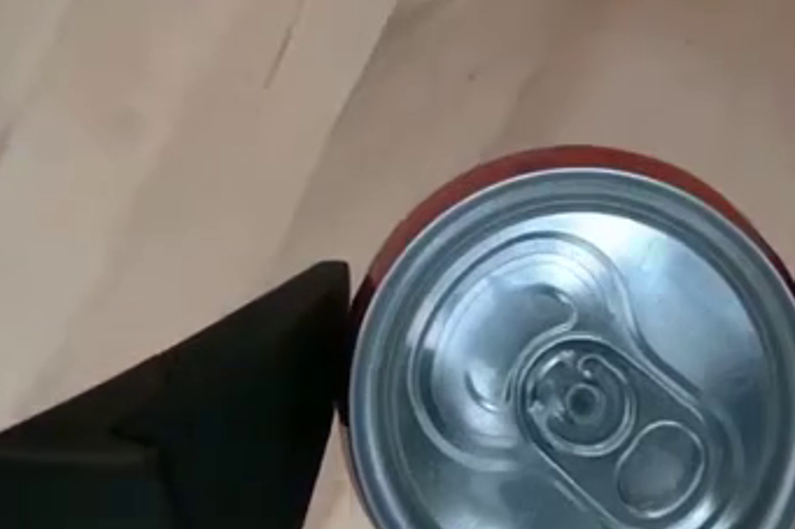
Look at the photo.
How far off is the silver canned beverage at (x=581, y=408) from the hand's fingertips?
roughly 2.2 centimeters
